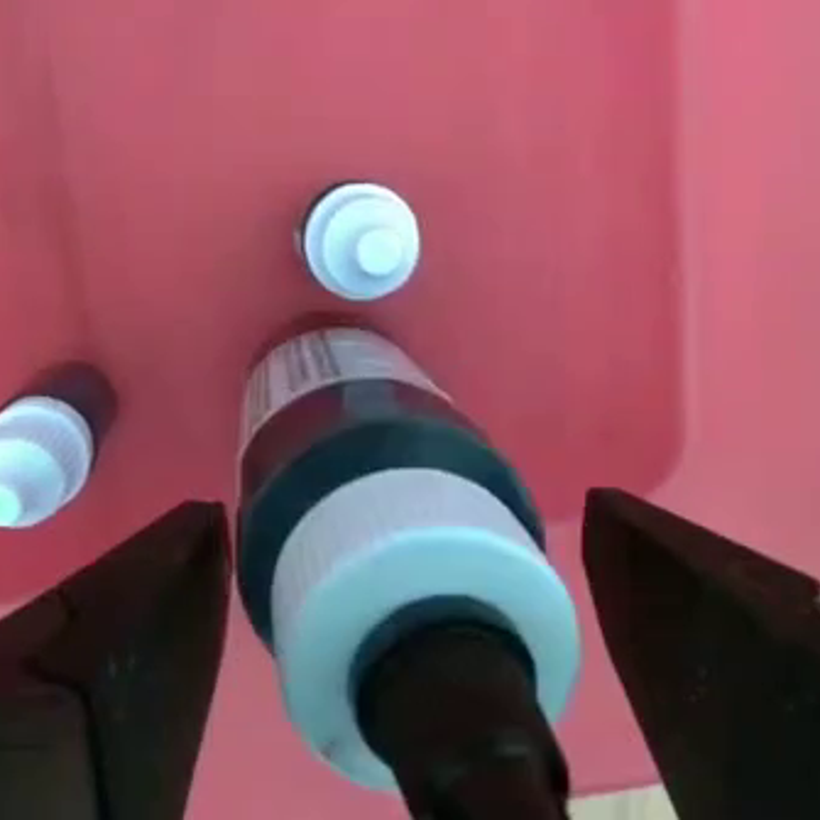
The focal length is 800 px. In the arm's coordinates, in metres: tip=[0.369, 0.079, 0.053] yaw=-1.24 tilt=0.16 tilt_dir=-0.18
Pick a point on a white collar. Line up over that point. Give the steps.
White collar: at (390, 527)
Where the gripper would land: (410, 516)
Gap right in the image ≈ -0.007 m
Gap up in the image ≈ 0.012 m
Image right, in the arm's axes = (cos(yaw), sin(yaw)) = (cos(-1.24), sin(-1.24)) = (0.325, -0.946)
Image up, in the arm's axes = (-sin(yaw), cos(yaw)) = (0.946, 0.325)
Move = gap right × image right + gap up × image up = -0.007 × (0.325, -0.946) + 0.012 × (0.946, 0.325) = (0.009, 0.011) m
Goal = tip + move = (0.369, 0.079) + (0.009, 0.011) = (0.378, 0.090) m
Distance to move = √(0.009² + 0.011²) = 0.014 m
Lined up already (within 0.02 m)? 0.014 < 0.02, so yes
